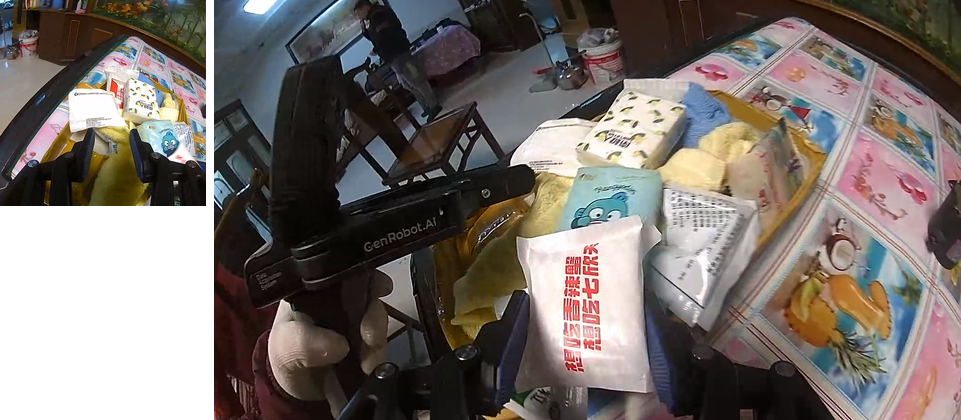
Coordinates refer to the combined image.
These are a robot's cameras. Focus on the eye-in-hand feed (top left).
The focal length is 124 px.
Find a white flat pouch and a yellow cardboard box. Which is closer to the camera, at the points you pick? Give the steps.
White flat pouch: pixel (93, 109), depth ≈ 16.1 cm
Yellow cardboard box: pixel (182, 110), depth ≈ 25.0 cm
Depths: 16.1 < 25.0
Closer: white flat pouch
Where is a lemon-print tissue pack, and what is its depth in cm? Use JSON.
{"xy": [141, 100], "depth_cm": 17.6}
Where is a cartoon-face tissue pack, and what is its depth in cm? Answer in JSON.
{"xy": [165, 138], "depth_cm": 13.7}
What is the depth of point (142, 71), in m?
0.40
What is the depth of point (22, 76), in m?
1.19
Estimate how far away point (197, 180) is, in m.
0.05
